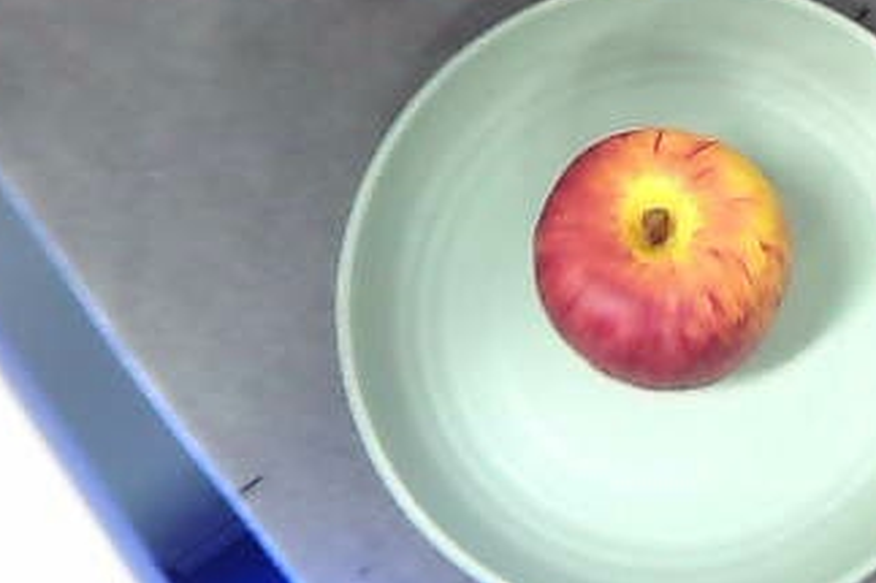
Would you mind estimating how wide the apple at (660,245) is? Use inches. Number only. 2.7
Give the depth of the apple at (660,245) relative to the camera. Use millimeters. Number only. 316
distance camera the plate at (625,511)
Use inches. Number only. 15.0
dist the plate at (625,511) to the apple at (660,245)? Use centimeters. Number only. 9.8
